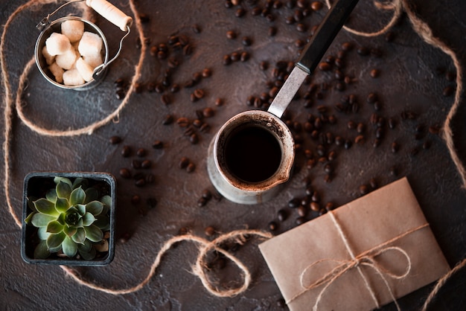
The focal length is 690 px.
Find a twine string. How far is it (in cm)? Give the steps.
Location: (196, 268)
Edges: (78, 283), (270, 236)
Size in pixels = sqrt((270 - 78)^2 + (283 - 236)^2) = 198 px
Actual size: about 18.0 cm
Depth = focal length * actual size / size in pixels = 690 * 18.0 / 198 = 62.7 cm
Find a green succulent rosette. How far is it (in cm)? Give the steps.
Location: (69, 219)
Edges: (34, 252), (97, 193)
Size in pixels = sqrt((97 - 34)^2 + (252 - 193)^2) = 86 px
Actual size: about 7.2 cm
Depth = focal length * actual size / size in pixels = 690 * 7.2 / 86 = 57.8 cm
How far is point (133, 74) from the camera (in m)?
0.640
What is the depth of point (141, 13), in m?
0.642
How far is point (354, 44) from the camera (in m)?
0.646
